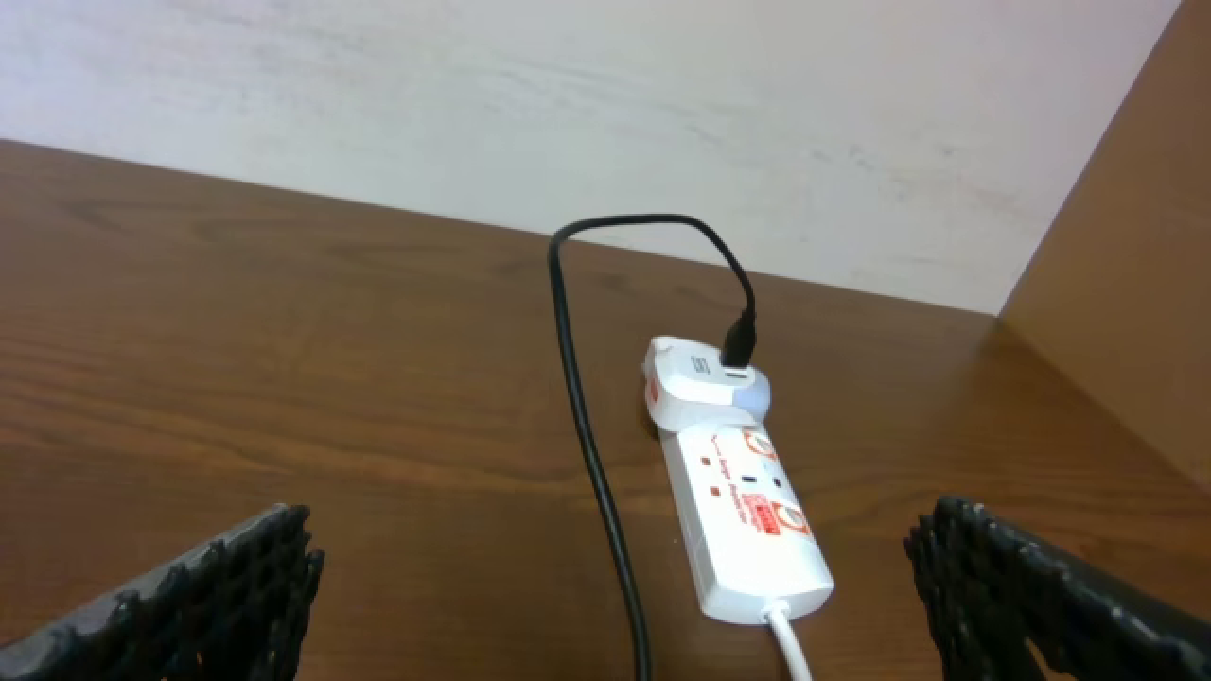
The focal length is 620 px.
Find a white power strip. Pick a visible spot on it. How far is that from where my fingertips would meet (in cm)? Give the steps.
Where the fingertips would meet: pixel (598, 563), depth ≈ 9.5 cm
White power strip: pixel (763, 579), depth ≈ 28.2 cm
Ahead = object depth - fingertip depth = 28.2 - 9.5 = 18.7 cm
Right of the fingertips ≈ 7.6 cm
Down from the fingertips ≈ 7.7 cm
Straight-line distance = √(ahead² + right² + down²) = √(18.7² + 7.6² + 7.7²) = 21.6 cm
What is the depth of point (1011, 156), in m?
0.607
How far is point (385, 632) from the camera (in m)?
0.245
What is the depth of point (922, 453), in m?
0.431
